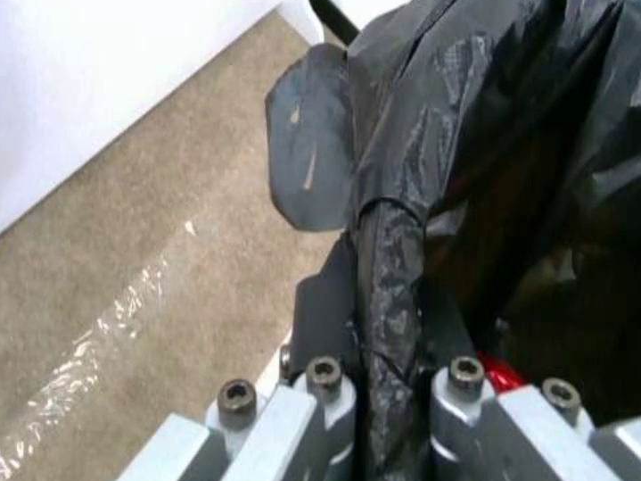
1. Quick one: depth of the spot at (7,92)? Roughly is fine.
Roughly 0.47 meters.
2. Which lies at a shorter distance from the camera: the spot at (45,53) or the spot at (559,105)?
The spot at (559,105).
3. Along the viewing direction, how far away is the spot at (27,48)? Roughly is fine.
Roughly 0.46 meters.
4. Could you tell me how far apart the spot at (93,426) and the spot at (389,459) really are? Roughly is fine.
Roughly 0.54 meters.
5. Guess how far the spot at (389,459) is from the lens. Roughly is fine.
Roughly 0.09 meters.
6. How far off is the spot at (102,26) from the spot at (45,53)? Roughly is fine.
Roughly 0.08 meters.
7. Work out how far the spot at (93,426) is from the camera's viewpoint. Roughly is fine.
Roughly 0.53 meters.
